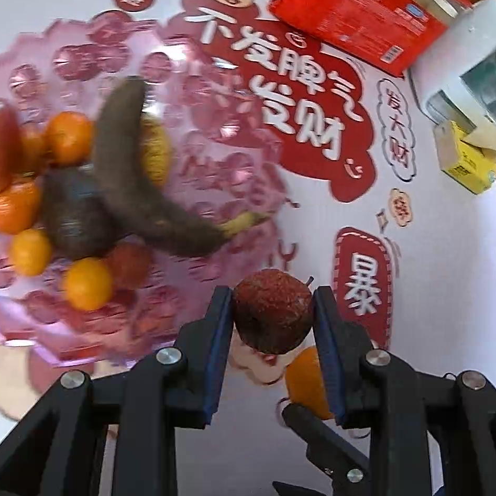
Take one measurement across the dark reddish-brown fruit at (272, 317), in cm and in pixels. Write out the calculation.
Real span: about 3.4 cm
Edges: (270, 268), (274, 354)
Span in the image = sqrt((274 - 270)^2 + (354 - 268)^2) = 86 px
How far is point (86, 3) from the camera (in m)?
0.291
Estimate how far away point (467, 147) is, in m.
0.503
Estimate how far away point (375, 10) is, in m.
0.405
